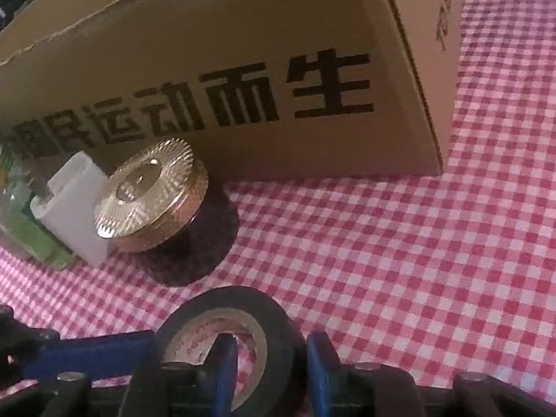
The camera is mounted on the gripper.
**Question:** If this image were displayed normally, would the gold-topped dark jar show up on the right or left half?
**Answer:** Left.

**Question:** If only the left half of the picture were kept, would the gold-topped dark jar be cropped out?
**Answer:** No.

